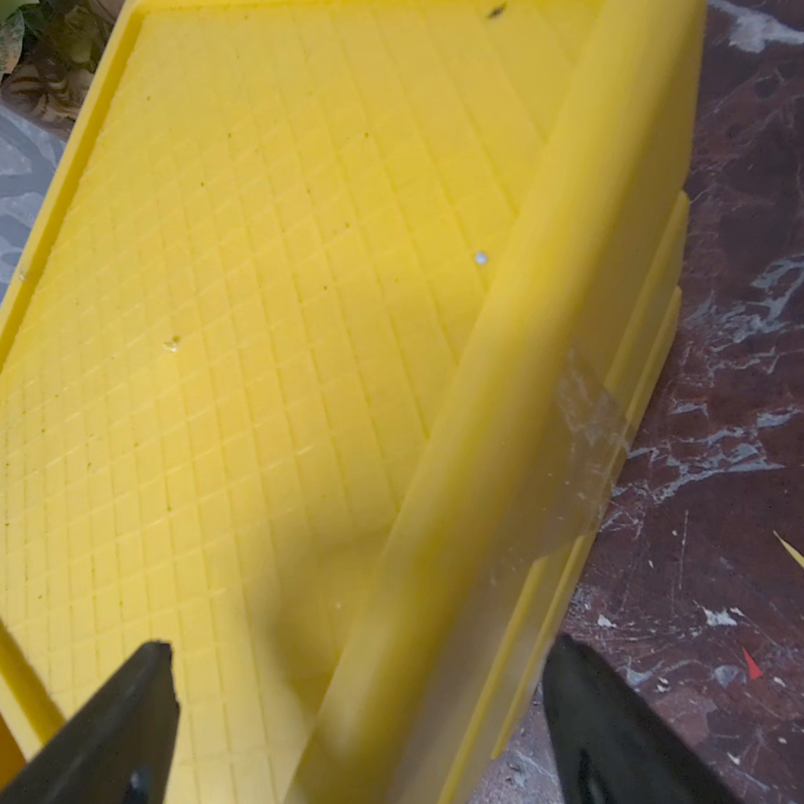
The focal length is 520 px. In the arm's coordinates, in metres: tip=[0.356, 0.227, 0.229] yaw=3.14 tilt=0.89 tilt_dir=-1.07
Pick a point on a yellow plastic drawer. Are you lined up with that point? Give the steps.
Yellow plastic drawer: at (312, 386)
Going straight down, the gripper lands at: (362, 663)
Offset right in the picture ≈ -0.012 m
Offset up in the picture ≈ 0.050 m
Picture right, in the arm's axes = (cos(yaw), sin(yaw)) = (cos(3.14), sin(3.14)) = (-1.000, 0.002)
Picture up, in the arm's axes = (-sin(yaw), cos(yaw)) = (-0.002, -1.000)
Move = offset right × picture right + offset up × picture up = -0.012 × (-1.000, 0.002) + 0.050 × (-0.002, -1.000) = (0.012, -0.050) m
Target = tip + move = (0.356, 0.227) + (0.012, -0.050) = (0.368, 0.177) m
Length of the move = √(0.012² + (-0.050)²) = 0.051 m
Lined up (within 0.02 m)? 0.051 ≥ 0.02, so no
